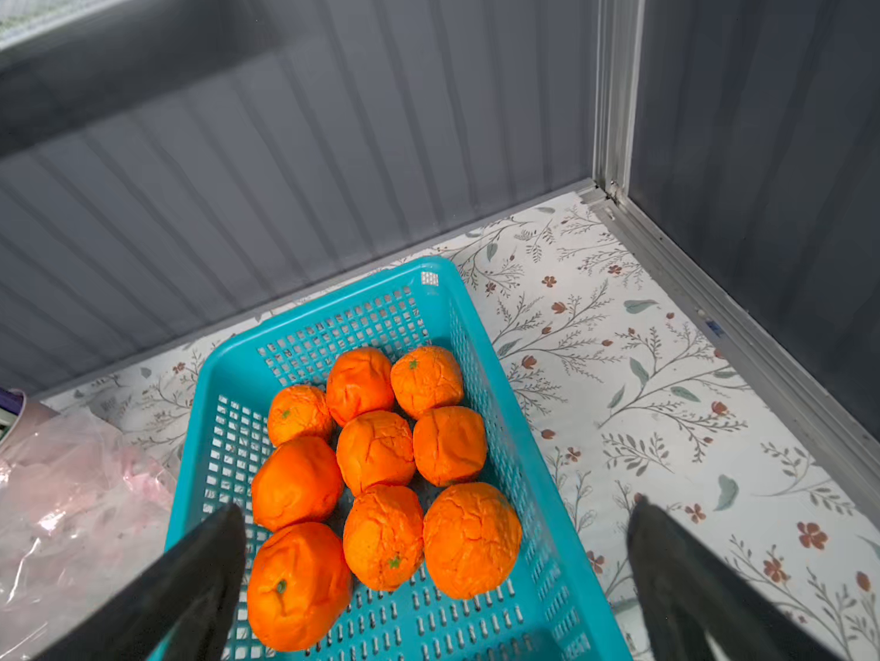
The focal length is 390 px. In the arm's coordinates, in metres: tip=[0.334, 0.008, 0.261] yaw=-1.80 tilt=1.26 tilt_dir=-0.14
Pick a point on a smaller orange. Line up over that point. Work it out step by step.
Smaller orange: at (376, 439)
Spot straight below the gripper: (540, 656)
Offset right in the picture ≈ -0.109 m
Offset up in the picture ≈ 0.124 m
Picture right, in the arm's axes = (cos(yaw), sin(yaw)) = (cos(-1.80), sin(-1.80)) = (-0.227, -0.974)
Picture up, in the arm's axes = (-sin(yaw), cos(yaw)) = (0.974, -0.227)
Move = offset right × picture right + offset up × picture up = -0.109 × (-0.227, -0.974) + 0.124 × (0.974, -0.227) = (0.146, 0.078) m
Goal = tip + move = (0.334, 0.008) + (0.146, 0.078) = (0.480, 0.086) m
Length of the move = √(0.146² + 0.078²) = 0.166 m
Already lined up (within 0.02 m)? 0.166 ≥ 0.02, so no
